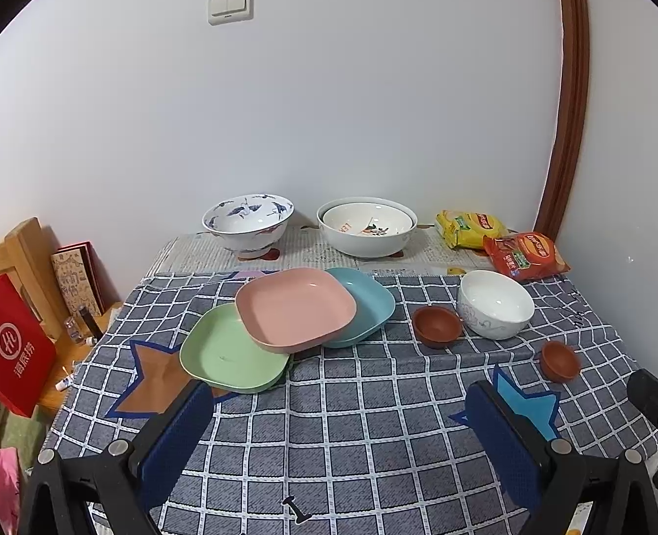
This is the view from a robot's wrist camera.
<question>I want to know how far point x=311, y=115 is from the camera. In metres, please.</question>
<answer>0.572m</answer>
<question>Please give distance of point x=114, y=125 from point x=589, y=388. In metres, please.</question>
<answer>1.043m</answer>
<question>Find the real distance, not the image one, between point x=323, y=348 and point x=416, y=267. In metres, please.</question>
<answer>0.254m</answer>
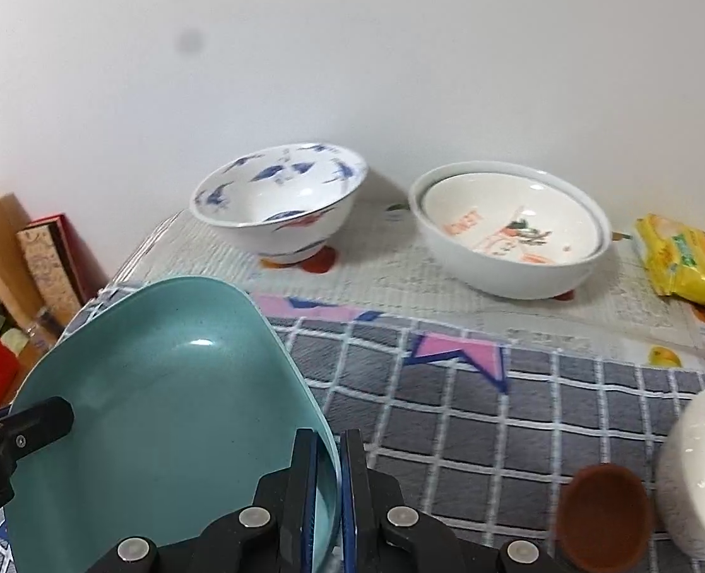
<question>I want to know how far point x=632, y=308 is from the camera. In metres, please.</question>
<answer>0.319m</answer>
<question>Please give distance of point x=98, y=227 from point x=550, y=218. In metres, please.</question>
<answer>0.707m</answer>
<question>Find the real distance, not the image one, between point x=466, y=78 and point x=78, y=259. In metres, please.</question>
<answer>0.748m</answer>
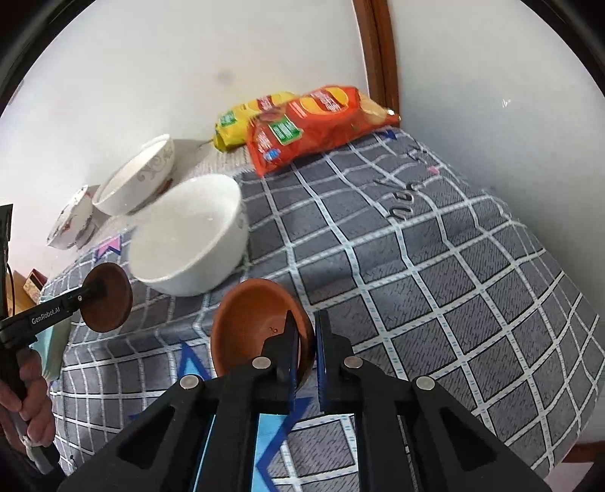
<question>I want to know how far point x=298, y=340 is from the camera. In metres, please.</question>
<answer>0.092m</answer>
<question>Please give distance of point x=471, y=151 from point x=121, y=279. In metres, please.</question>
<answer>0.514m</answer>
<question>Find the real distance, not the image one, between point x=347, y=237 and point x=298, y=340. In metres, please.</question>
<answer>0.106m</answer>
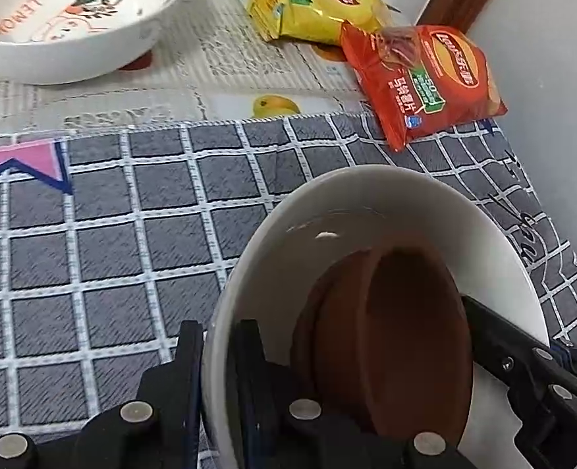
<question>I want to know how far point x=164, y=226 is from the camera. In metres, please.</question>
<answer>0.237m</answer>
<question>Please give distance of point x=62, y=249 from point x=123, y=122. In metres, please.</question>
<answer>0.099m</answer>
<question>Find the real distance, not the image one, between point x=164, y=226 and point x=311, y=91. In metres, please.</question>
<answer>0.188m</answer>
